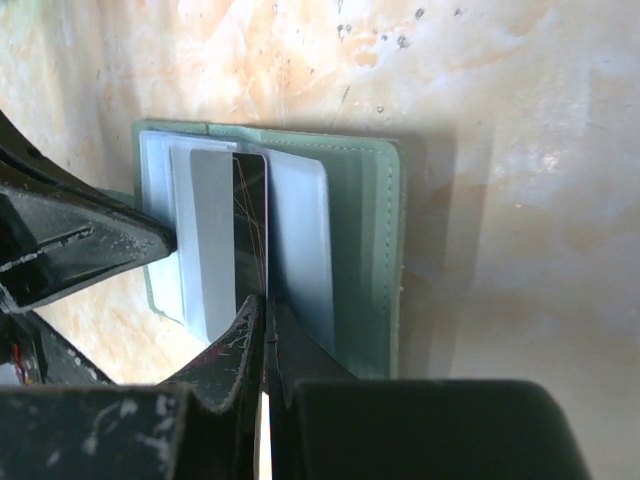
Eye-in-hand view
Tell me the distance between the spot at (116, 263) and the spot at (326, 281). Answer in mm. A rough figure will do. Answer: ~116 millimetres.
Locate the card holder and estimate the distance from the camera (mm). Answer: (366, 250), 131 millimetres
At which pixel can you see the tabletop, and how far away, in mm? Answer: (556, 200), 104 millimetres
